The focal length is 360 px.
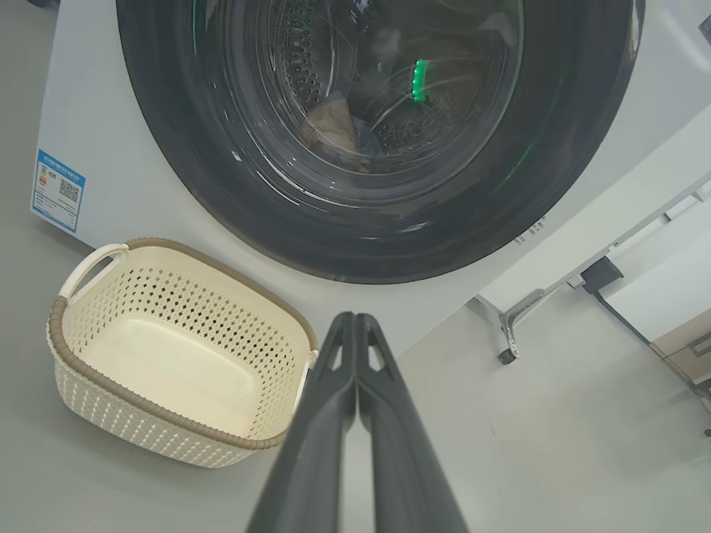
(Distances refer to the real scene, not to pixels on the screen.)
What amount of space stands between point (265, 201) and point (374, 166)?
0.13 meters

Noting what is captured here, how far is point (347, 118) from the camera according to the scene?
41.6 centimetres

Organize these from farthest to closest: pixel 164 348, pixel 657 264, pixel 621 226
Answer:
pixel 657 264 → pixel 621 226 → pixel 164 348

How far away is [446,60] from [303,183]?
19.6 centimetres

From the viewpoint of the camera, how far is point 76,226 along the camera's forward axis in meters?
0.47

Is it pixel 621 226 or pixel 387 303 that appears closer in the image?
pixel 387 303

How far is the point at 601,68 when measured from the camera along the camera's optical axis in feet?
1.06

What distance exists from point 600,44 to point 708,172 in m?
0.98

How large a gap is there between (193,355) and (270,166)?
0.915 feet

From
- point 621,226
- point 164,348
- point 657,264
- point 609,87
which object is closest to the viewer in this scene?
point 609,87

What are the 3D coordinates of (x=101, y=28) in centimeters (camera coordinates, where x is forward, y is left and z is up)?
(35.9, 25.5, 24.0)

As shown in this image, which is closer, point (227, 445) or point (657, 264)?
point (227, 445)

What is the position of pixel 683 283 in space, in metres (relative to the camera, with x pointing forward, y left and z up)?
(2.799, -2.583, -0.129)

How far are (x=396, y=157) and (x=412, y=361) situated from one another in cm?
65.8

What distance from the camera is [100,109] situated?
405mm

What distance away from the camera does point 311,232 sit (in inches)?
16.89

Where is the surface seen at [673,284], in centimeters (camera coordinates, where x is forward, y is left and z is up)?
(281.7, -251.2, -14.2)

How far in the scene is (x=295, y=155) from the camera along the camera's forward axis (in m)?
0.42

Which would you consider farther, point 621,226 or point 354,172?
point 621,226

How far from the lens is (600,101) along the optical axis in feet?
1.09

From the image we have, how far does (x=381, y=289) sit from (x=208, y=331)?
253 mm

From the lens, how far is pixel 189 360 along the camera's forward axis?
48.1 cm

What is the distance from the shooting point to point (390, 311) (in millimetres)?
521
